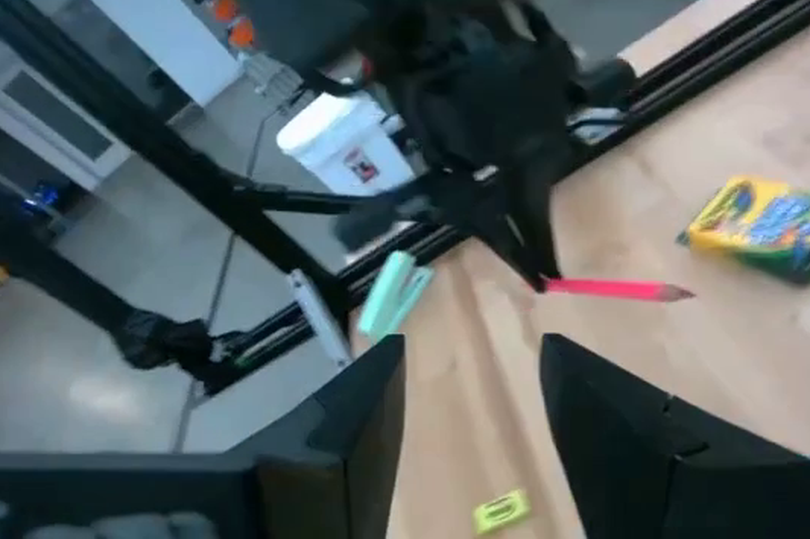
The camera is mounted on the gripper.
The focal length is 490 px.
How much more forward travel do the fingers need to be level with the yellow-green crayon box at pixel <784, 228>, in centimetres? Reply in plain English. The approach depth from the fingertips to the yellow-green crayon box at pixel <784, 228> is about 28.4 centimetres.
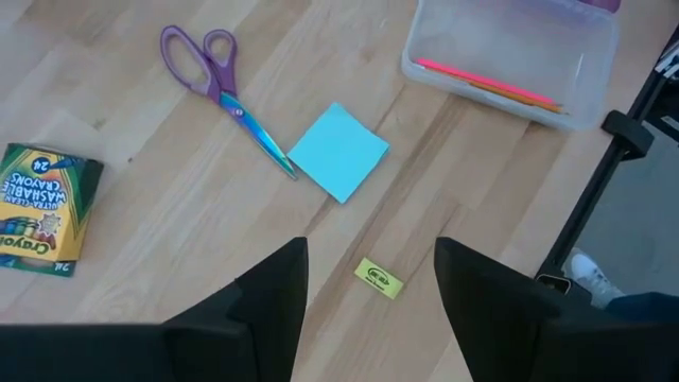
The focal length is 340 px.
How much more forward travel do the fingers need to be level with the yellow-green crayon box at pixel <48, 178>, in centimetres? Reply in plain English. The approach depth from the fingertips to the yellow-green crayon box at pixel <48, 178> is about 20.0 centimetres.
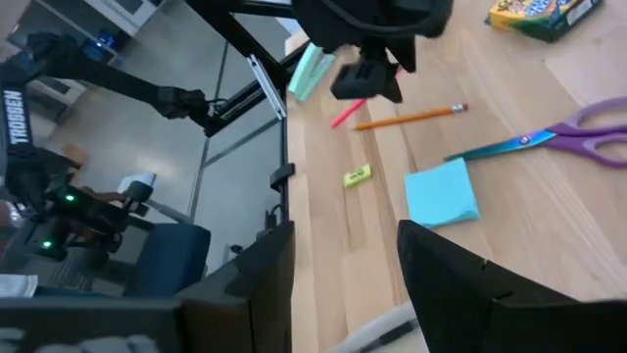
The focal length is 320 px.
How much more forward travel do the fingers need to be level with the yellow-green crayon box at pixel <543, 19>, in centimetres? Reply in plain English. The approach depth from the fingertips to the yellow-green crayon box at pixel <543, 19> is about 33.6 centimetres.
